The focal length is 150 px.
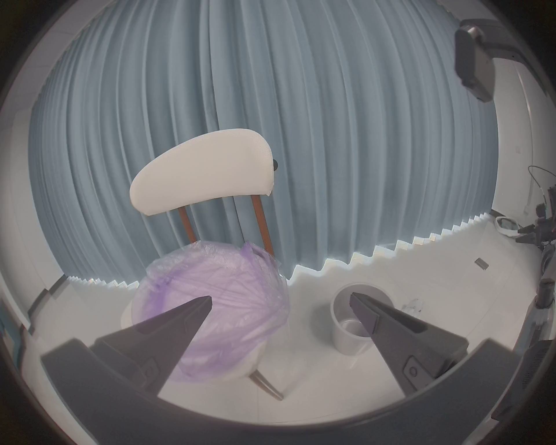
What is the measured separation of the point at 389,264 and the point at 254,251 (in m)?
0.928

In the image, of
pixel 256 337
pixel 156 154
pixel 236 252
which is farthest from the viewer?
pixel 156 154

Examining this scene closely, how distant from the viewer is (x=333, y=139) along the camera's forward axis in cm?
63.3

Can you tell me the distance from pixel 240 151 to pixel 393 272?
1040 mm

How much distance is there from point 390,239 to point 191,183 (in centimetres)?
115.6

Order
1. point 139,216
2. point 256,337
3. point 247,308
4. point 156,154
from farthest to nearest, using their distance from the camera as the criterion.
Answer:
point 139,216, point 156,154, point 247,308, point 256,337

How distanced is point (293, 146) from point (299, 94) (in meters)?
0.230

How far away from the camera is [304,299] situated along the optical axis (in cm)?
75.6

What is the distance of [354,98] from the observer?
55.2 centimetres

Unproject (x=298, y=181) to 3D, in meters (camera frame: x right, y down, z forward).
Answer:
(0.095, -0.196, 0.692)

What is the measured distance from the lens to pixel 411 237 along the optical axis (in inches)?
35.66

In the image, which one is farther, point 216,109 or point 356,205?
point 356,205

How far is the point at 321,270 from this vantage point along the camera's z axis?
92.9 cm

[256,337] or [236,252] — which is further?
[236,252]

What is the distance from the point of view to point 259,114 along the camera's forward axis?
0.510 meters

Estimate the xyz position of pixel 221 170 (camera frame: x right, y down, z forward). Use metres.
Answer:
(-0.152, -0.141, 0.375)

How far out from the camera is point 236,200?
66.4 centimetres

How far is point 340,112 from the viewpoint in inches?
21.85

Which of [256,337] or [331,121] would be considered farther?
[331,121]

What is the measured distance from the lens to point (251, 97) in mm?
493

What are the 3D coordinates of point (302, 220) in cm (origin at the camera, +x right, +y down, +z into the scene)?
(12.9, -1.6, 80.5)

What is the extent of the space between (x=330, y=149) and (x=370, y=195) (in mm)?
337

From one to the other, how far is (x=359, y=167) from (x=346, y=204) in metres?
0.216
